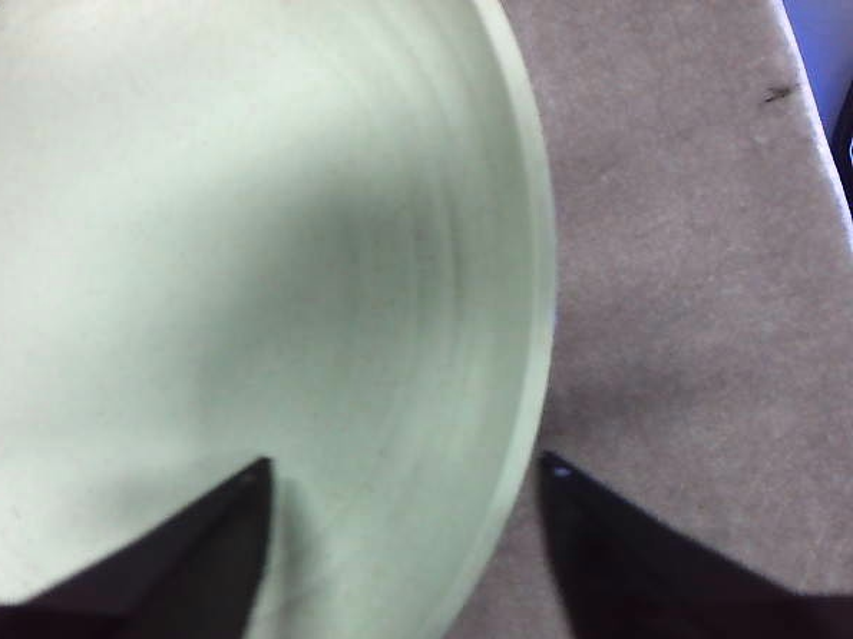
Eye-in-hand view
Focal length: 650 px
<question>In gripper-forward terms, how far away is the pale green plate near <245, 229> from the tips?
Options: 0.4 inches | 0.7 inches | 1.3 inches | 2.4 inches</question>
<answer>1.3 inches</answer>
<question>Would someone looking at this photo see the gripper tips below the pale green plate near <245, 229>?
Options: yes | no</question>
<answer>yes</answer>
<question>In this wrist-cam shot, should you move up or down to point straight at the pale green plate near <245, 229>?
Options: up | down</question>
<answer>up</answer>
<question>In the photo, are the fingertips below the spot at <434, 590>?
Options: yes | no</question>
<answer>no</answer>
